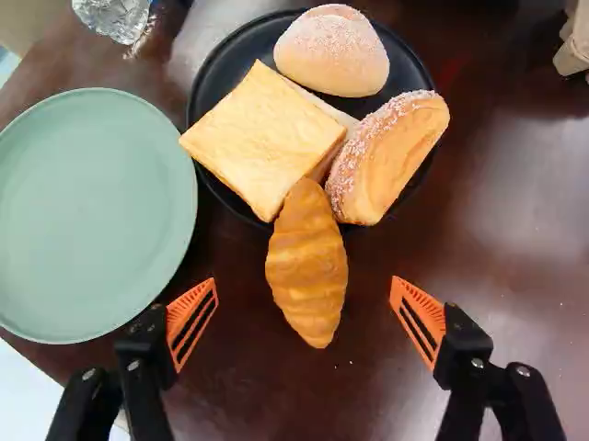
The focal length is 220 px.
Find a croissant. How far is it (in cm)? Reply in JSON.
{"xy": [308, 270], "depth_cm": 16.3}
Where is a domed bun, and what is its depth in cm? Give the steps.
Pixel: (331, 50)
Opposite edges: (282, 34), (389, 65)
Apparent span = sqrt((389 - 282)^2 + (65 - 34)^2) = 111 px
Actual span: about 10.6 cm
Depth = focal length * actual span / apparent span = 220 * 10.6 / 111 = 21.0 cm
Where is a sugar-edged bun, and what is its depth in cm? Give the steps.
Pixel: (391, 156)
Opposite edges: (336, 218), (427, 90)
Apparent span = sqrt((427 - 336)^2 + (218 - 90)^2) = 157 px
Actual span: about 13.2 cm
Depth = focal length * actual span / apparent span = 220 * 13.2 / 157 = 18.5 cm
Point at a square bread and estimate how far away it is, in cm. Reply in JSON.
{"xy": [259, 138], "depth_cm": 19.7}
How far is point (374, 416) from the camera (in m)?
0.20
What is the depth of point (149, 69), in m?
0.25
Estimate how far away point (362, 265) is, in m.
0.22
